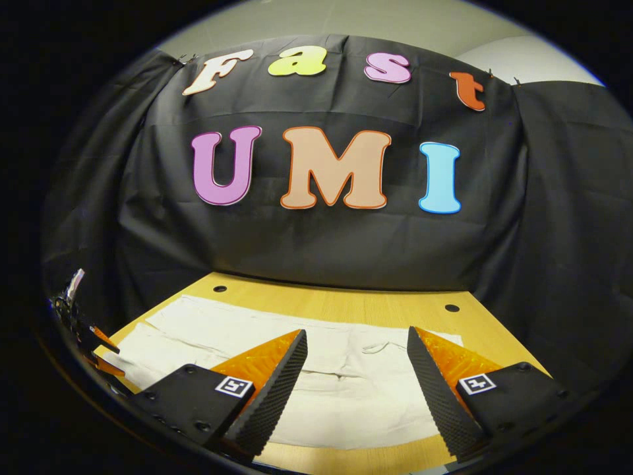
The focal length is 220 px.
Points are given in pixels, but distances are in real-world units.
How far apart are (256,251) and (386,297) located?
536 mm

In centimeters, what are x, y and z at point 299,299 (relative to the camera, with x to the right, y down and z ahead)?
(-6.7, 24.2, 71.8)

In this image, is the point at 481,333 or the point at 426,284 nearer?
the point at 481,333

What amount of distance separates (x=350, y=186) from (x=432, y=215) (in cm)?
32.5

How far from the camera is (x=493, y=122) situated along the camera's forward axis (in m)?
0.581

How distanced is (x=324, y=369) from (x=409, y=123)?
924mm

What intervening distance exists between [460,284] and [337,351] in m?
0.645

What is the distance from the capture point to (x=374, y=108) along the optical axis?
0.649m

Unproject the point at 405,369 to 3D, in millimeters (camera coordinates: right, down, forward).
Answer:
(180, 332, 357)

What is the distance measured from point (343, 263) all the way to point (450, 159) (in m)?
0.618

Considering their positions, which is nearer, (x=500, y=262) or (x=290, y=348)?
(x=290, y=348)

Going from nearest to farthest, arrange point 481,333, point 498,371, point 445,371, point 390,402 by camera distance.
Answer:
point 498,371
point 445,371
point 390,402
point 481,333

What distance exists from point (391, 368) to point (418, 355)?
360 mm

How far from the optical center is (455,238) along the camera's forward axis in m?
0.694

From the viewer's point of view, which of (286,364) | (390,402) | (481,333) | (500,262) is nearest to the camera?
(286,364)

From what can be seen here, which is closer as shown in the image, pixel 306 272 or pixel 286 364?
pixel 286 364

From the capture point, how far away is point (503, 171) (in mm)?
613

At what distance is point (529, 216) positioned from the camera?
0.602 metres

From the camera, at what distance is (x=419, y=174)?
0.683m

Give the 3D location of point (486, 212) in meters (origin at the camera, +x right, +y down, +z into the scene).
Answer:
(0.678, -0.126, 0.656)

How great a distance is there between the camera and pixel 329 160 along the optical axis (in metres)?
0.698

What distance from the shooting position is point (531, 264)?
59.1cm

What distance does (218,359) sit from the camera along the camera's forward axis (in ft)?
1.244
